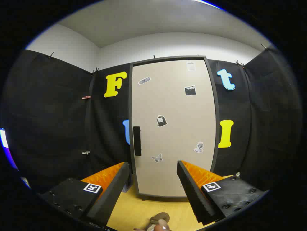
From where this photo was taken, how far away is the point at 94,52?
Answer: 1.205 meters.
Who's closer to the camera, the point at 131,87 or the shoe cabinet seen at 173,128?
Answer: The shoe cabinet seen at 173,128.
Determine whether the point at 84,57 is positioned at a distance of less than 2 meters from the camera. Write 1 for yes and 0 for no.
Answer: 1
